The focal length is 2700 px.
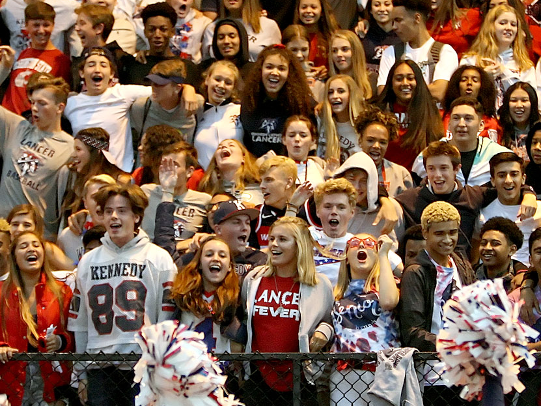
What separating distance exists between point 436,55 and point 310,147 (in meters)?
2.77

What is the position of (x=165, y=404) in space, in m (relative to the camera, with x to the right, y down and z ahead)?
(-0.33, 0.64, 8.52)

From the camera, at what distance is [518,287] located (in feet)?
44.5

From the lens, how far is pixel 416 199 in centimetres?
1564

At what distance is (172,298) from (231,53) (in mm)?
5789

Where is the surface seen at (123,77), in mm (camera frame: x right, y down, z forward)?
(-1060, -900, 19453)

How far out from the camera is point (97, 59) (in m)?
18.3

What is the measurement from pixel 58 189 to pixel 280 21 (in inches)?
173

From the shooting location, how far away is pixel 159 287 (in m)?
13.8

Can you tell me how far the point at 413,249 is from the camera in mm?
14228

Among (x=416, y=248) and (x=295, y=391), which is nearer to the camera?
(x=295, y=391)

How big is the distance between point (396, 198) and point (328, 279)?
7.80 ft

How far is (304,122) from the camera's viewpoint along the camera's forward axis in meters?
16.5

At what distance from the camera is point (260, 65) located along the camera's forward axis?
56.5 feet

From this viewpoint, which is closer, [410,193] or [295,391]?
[295,391]

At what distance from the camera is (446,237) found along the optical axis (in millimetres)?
13549

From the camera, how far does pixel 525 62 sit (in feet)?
61.3

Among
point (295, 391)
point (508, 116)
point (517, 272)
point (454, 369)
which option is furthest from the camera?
point (508, 116)

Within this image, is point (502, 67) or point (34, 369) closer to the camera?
point (34, 369)

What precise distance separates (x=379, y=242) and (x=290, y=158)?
247 centimetres

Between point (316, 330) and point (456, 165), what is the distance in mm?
2970

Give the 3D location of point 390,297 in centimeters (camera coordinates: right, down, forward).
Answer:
(59, 46, 1316)

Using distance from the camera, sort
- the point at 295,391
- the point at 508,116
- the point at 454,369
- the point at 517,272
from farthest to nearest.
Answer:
the point at 508,116
the point at 517,272
the point at 295,391
the point at 454,369
